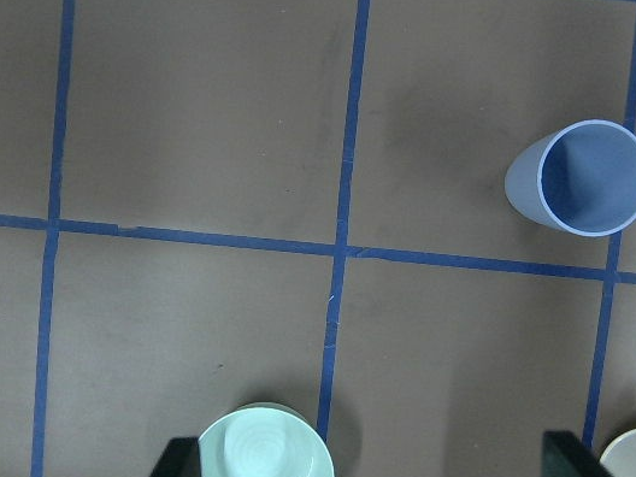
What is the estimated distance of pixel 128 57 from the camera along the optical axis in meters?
0.471

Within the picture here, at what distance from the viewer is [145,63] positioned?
47.1 centimetres

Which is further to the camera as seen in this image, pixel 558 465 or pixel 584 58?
pixel 584 58

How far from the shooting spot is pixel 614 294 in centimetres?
48.7

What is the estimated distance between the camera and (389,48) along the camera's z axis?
47.1 centimetres

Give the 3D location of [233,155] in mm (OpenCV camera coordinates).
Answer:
(-72, -70, 477)

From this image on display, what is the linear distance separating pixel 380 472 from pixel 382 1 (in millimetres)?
407

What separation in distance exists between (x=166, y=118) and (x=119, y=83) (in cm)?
4.8

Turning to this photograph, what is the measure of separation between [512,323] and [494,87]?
0.204 meters

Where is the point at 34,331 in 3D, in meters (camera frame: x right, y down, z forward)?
(-0.244, 0.081, 0.485)

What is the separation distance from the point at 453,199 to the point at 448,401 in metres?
0.178

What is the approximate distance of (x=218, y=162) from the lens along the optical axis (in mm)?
477

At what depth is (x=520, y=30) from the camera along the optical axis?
471mm

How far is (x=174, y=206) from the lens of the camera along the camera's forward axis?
479 millimetres

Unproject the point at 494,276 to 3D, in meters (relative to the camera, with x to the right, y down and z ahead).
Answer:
(0.153, 0.033, 0.485)

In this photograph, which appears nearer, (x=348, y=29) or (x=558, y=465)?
(x=558, y=465)

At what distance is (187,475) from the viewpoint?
13.1 cm

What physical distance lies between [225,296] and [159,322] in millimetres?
61

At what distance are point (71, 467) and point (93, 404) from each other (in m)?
0.062

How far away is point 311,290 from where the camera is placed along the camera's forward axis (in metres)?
0.484
